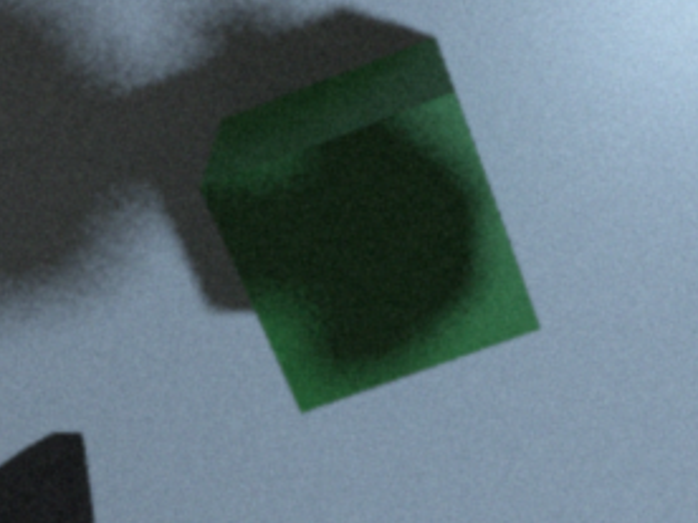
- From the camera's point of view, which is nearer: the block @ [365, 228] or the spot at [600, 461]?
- the block @ [365, 228]
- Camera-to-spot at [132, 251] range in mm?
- approx. 284 mm
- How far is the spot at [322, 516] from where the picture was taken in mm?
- approx. 307 mm
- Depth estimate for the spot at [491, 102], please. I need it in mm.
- approx. 274 mm
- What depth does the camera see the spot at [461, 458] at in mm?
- approx. 302 mm
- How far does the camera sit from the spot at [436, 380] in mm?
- approx. 295 mm
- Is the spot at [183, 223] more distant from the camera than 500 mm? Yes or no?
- no
